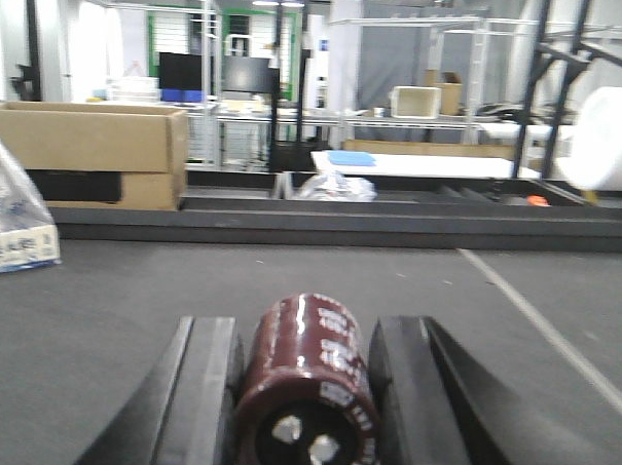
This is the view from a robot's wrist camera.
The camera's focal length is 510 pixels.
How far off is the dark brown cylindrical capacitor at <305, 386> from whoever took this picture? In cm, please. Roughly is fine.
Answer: 10
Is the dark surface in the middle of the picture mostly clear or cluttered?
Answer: The dark surface is mostly clear.
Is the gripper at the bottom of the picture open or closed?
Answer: Closed around an object
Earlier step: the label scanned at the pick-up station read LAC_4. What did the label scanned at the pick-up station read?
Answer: The label read LAC_4.
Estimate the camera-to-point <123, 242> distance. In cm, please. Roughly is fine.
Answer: 111
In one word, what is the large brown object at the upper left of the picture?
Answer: Box
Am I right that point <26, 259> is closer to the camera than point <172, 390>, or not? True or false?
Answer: False.
